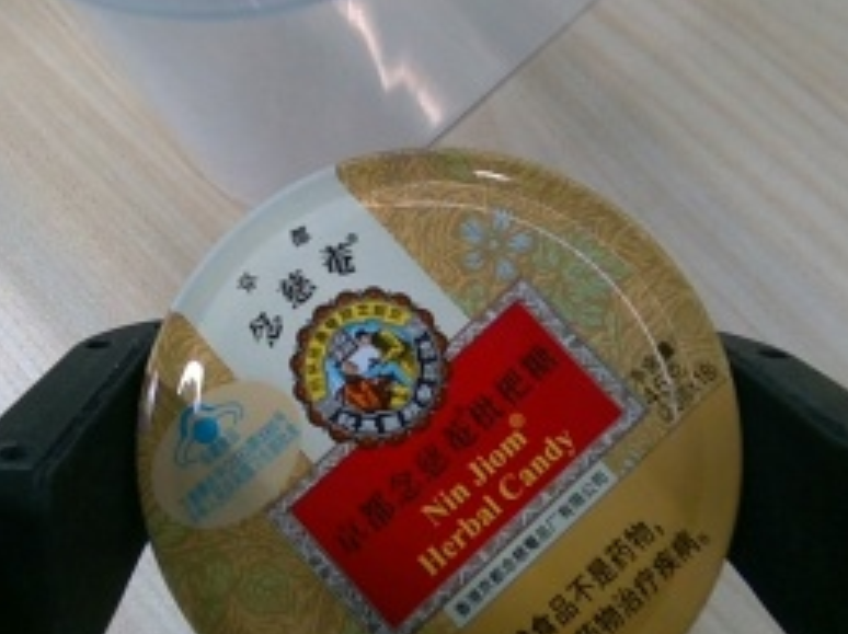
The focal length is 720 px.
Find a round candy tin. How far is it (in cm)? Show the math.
Pixel: (442, 438)
Edges: (146, 427), (737, 427)
Size in pixels = 737 − 146 = 591 px
Physical size ≈ 5.9 cm
Depth = focal length × physical size ÷ size in pixels = 720 × 5.9 ÷ 591 = 7.2 cm
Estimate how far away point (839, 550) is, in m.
0.064
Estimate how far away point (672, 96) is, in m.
0.161
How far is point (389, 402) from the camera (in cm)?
7.1
